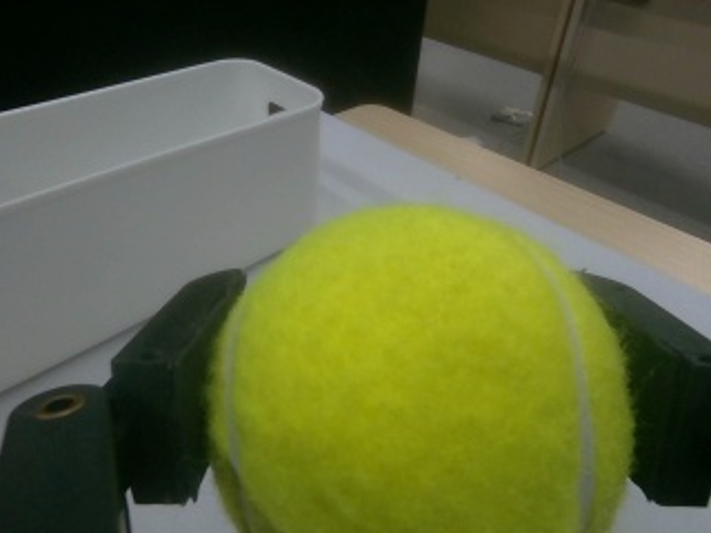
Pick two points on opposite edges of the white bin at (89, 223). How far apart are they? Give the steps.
Actual span ≈ 12.6 cm
Edges: (24, 110), (132, 324)
Apparent span = √((132 - 24)² + (324 - 110)²) = 240 px
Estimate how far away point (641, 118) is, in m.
2.096
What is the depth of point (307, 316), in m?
0.058
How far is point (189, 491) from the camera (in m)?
0.061
